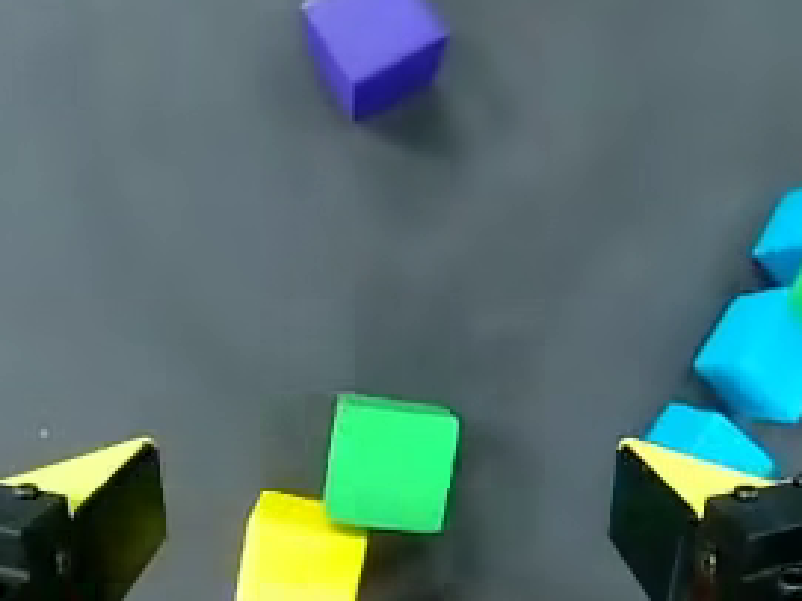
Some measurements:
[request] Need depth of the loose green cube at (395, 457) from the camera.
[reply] That's 14.0 cm.
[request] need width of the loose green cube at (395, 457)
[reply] I'd estimate 3.0 cm.
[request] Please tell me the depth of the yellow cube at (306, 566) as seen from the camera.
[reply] It's 13.4 cm away.
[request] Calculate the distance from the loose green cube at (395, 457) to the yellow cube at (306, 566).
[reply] Looks like 3.6 cm.
